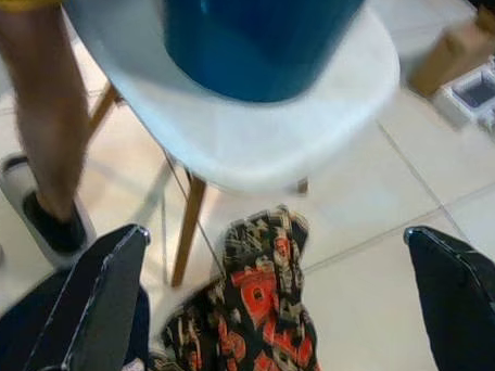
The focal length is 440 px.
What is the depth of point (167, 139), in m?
0.488
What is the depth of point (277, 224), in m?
0.890
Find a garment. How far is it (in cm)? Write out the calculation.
Pixel: (240, 338)
Endpoints: (164, 340), (312, 324)
Span in the image = √((312 - 164)² + (340 - 324)²) = 149 px
Real span ≈ 25.9 cm
Distance = focal length · real span / span in the image = 440 · 25.9 / 149 = 76.5 cm
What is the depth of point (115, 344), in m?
0.086
